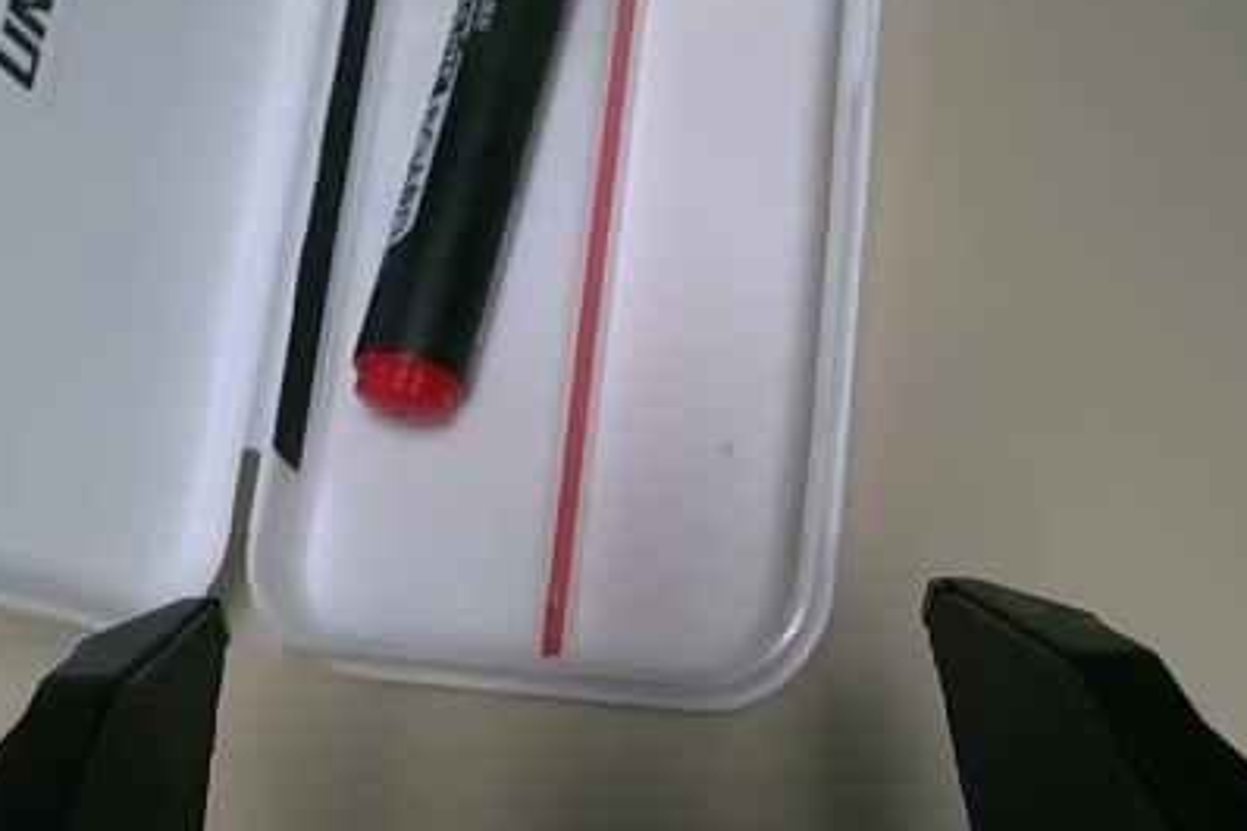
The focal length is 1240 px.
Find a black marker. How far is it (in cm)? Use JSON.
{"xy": [424, 324], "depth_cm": 18.1}
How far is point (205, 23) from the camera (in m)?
0.19
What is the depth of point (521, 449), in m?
0.18
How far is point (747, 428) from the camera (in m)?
0.18
